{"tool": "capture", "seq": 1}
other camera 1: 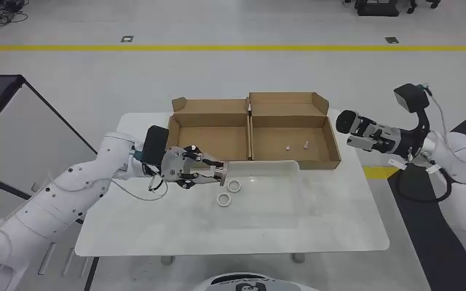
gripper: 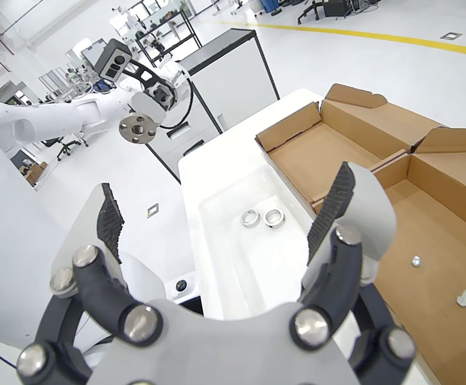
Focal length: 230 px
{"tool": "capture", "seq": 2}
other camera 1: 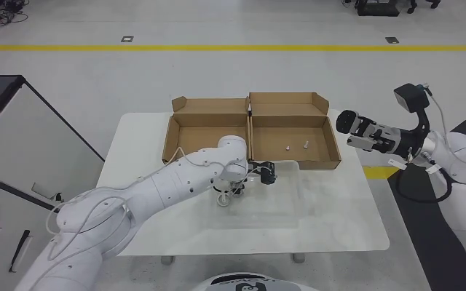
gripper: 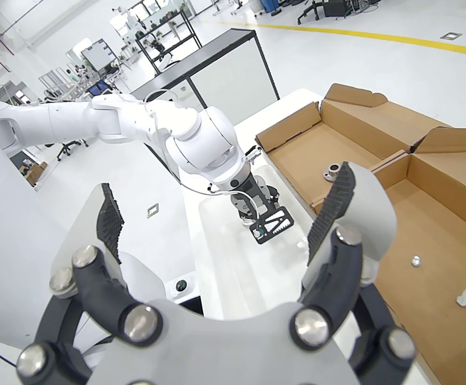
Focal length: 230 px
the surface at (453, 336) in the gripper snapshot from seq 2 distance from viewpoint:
0.3 m.
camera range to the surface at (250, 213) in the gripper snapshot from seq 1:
0.6 m.
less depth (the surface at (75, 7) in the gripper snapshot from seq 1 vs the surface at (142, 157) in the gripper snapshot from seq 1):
The surface at (142, 157) in the gripper snapshot from seq 1.
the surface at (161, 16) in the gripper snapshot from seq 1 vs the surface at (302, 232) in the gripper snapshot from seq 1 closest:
The surface at (302, 232) in the gripper snapshot from seq 1.
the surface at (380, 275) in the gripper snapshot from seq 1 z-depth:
0.4 m.
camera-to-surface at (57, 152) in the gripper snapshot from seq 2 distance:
4.3 m.
